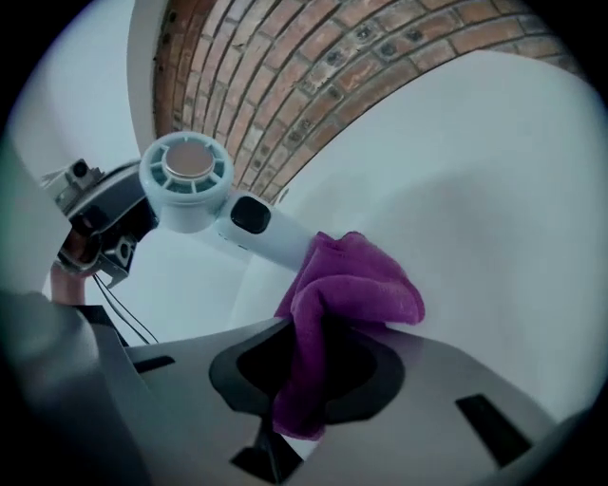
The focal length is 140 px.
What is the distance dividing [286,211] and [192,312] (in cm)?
120.7

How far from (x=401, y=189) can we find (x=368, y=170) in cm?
8.1

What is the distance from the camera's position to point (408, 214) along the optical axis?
0.401 feet

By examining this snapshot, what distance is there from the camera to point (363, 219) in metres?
0.169

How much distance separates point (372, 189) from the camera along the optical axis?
0.175 metres

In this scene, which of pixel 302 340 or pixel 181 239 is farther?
pixel 181 239

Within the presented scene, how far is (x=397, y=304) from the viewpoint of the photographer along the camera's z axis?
0.309ft

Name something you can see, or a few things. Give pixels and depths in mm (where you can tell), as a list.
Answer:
- small white hand fan (188, 179)
- purple cloth (346, 286): 99 mm

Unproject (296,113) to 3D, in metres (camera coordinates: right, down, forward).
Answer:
(-0.031, -0.383, 0.327)

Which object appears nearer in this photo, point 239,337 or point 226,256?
point 239,337

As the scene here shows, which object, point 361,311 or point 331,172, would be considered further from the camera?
point 331,172

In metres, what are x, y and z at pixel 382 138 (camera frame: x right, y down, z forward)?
(0.128, -0.184, 0.194)

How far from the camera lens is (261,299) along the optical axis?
33.8 centimetres

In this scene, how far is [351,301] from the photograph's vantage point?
0.318 ft

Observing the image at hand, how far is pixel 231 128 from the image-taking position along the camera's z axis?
15.42 inches

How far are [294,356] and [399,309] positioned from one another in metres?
0.089

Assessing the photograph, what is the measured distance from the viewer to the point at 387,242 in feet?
0.431

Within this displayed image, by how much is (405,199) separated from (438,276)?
8.5 centimetres
